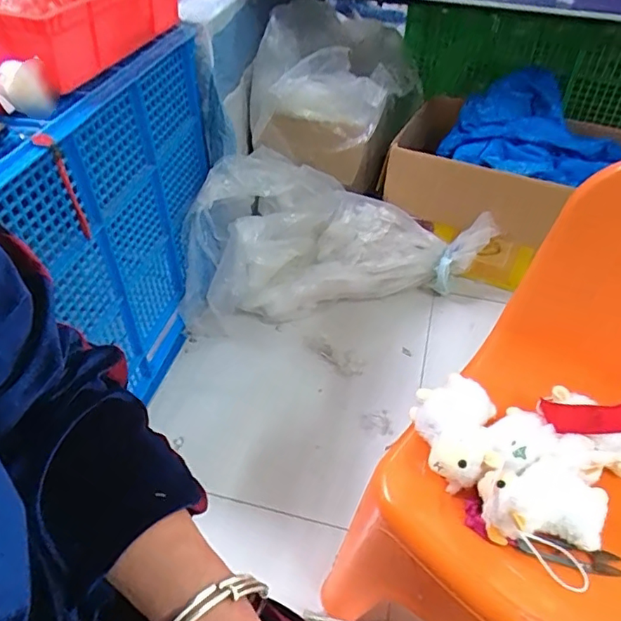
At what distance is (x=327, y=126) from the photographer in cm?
112.6

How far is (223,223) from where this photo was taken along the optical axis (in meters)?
1.06

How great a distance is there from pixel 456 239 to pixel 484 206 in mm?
89

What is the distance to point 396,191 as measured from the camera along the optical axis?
117.1cm

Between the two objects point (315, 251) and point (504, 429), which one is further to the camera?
point (315, 251)

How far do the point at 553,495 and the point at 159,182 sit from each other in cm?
72.7

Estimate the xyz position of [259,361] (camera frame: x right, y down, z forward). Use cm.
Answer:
(-10.3, 10.3, 107.4)

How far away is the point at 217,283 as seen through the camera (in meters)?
1.01

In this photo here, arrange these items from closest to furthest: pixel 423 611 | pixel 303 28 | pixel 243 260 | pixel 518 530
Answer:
1. pixel 518 530
2. pixel 423 611
3. pixel 243 260
4. pixel 303 28

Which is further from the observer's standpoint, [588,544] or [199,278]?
[199,278]

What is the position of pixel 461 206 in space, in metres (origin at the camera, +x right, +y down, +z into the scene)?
(0.325, -0.225, 1.141)

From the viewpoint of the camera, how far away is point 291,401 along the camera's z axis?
1.02 metres

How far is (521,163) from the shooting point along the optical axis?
1.06 meters

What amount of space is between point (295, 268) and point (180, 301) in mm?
241

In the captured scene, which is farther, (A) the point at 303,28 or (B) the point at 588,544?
(A) the point at 303,28

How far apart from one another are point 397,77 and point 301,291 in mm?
552

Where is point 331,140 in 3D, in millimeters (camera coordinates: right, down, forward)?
(46, -366, 1138)

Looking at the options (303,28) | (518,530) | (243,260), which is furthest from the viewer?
(303,28)

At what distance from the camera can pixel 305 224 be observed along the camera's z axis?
3.645 ft

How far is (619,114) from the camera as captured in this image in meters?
1.47

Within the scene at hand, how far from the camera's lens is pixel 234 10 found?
1.02 metres

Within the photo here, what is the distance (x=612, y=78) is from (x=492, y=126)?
1.149 ft

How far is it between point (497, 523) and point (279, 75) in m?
0.90
